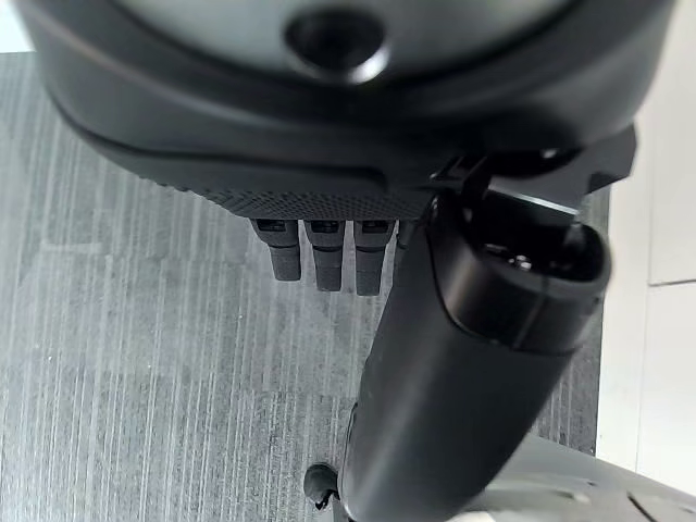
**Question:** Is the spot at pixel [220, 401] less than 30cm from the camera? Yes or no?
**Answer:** no

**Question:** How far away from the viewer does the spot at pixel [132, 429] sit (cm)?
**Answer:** 60.2

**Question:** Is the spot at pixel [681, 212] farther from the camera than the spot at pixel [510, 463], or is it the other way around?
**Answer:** spot at pixel [681, 212]

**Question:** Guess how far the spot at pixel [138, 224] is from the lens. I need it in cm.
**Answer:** 61.3

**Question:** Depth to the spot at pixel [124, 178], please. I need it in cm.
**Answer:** 61.9

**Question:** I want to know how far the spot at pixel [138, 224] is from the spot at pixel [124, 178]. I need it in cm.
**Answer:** 9.3

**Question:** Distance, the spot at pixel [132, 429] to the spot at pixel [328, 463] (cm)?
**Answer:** 36.6

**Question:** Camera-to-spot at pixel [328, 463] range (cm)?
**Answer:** 58.2

